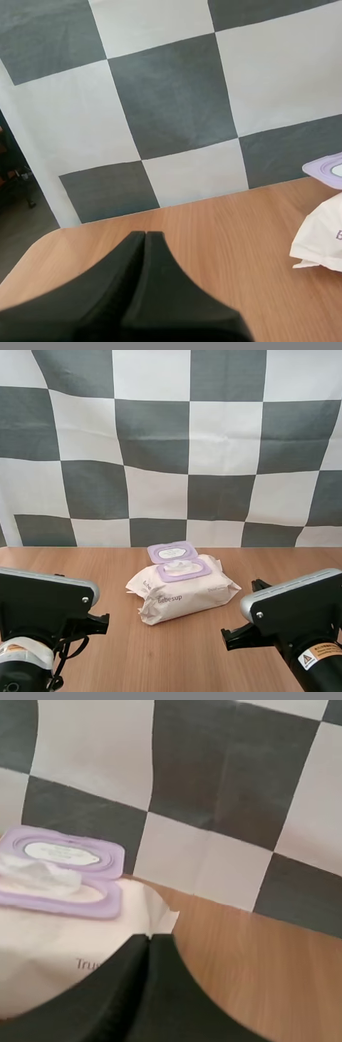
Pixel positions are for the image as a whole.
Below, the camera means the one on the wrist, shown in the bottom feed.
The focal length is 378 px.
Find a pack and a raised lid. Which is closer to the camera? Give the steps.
Pack: pixel (18, 935), depth ≈ 23.9 cm
Raised lid: pixel (60, 852), depth ≈ 35.0 cm
Comparison: 23.9 < 35.0
Closer: pack
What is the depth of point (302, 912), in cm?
45.8
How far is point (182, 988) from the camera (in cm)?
8.1
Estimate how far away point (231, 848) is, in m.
0.45
